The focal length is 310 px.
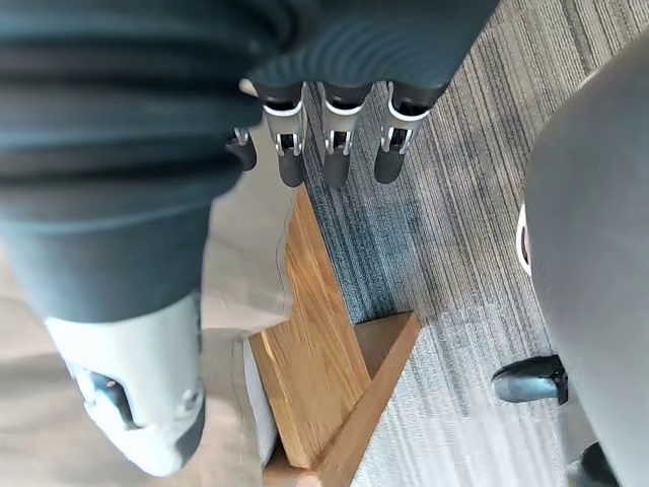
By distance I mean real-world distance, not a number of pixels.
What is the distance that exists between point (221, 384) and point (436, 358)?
0.531m

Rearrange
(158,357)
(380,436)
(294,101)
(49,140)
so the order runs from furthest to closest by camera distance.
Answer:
(380,436), (294,101), (158,357), (49,140)

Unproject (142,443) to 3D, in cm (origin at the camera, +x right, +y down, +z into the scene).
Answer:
(-4.1, 4.5, 7.2)

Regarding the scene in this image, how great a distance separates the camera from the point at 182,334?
67mm

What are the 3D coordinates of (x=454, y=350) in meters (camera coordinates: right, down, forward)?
(0.265, 0.181, 0.585)

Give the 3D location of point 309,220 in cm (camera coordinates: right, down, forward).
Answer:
(-0.6, -3.5, 30.5)

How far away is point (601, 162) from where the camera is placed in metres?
0.124

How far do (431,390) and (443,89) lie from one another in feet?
2.089

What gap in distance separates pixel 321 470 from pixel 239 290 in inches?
5.45

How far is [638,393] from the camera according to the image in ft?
0.397

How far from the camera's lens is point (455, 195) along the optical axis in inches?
21.30

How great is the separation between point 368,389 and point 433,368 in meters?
0.357

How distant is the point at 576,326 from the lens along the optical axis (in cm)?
14.3

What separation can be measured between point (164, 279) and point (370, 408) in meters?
0.292

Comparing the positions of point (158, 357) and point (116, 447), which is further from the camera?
point (116, 447)

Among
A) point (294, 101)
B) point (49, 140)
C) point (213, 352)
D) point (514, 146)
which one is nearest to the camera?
point (49, 140)

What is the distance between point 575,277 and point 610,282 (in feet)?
0.051

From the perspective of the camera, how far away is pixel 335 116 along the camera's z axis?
0.133 meters

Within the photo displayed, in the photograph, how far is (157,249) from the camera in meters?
0.056

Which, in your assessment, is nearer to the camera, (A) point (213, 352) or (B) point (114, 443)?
(B) point (114, 443)

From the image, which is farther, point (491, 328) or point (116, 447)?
point (491, 328)

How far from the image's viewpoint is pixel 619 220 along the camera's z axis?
118mm

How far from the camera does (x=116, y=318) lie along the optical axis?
0.057 m
